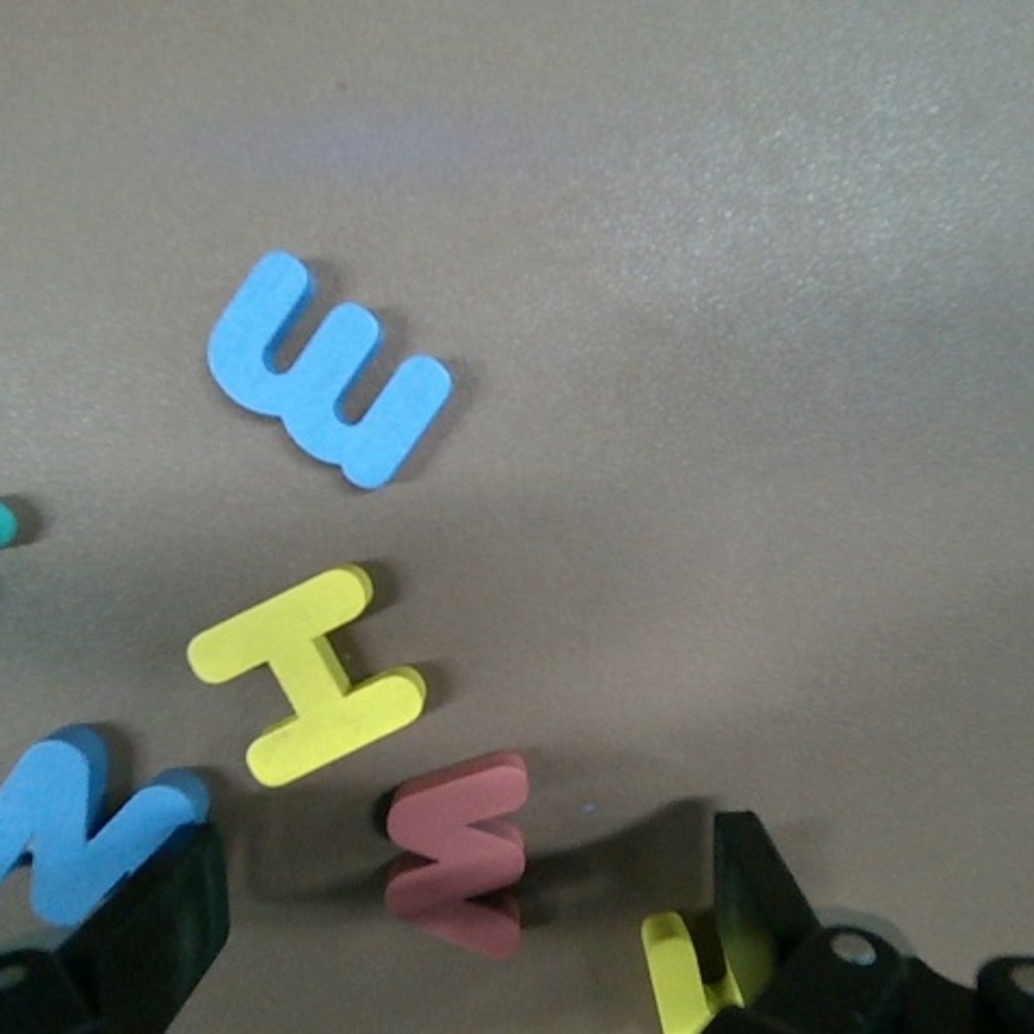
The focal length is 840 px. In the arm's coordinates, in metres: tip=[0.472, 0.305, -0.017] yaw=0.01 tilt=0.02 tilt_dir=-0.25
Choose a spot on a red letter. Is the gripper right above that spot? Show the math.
Red letter: pixel (456, 830)
Spot straight below the gripper: (469, 825)
Error right in the image ≈ -0.001 m
Error up in the image ≈ 0.009 m
Image right, in the arm's axes = (cos(yaw), sin(yaw)) = (cos(0.01), sin(0.01)) = (1.000, 0.010)
Image up, in the arm's axes = (-sin(yaw), cos(yaw)) = (-0.010, 1.000)
Move = error right * image right + error up * image up = -0.001 * (1.000, 0.010) + 0.009 * (-0.010, 1.000) = (-0.001, 0.009) m
Target = tip + move = (0.472, 0.305) + (-0.001, 0.009) = (0.471, 0.314) m
Distance to move = sqrt((-0.001)^2 + 0.009^2) = 0.009 m
Lined up (within 0.02 m)? 0.009 < 0.02, so yes
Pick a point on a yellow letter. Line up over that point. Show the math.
Yellow letter: pixel (683, 970)
Spot straight below the gripper: (469, 825)
Error right in the image ≈ 0.039 m
Error up in the image ≈ -0.019 m
Image right, in the arm's axes = (cos(yaw), sin(yaw)) = (cos(0.01), sin(0.01)) = (1.000, 0.010)
Image up, in the arm's axes = (-sin(yaw), cos(yaw)) = (-0.010, 1.000)
Move = error right * image right + error up * image up = 0.039 * (1.000, 0.010) + (-0.019) * (-0.010, 1.000) = (0.039, -0.019) m
Target = tip + move = (0.472, 0.305) + (0.039, -0.019) = (0.511, 0.286) m
Distance to move = sqrt(0.039^2 + (-0.019)^2) = 0.043 m
Lined up to begin with (within 0.02 m)? 0.043 >= 0.02, so no
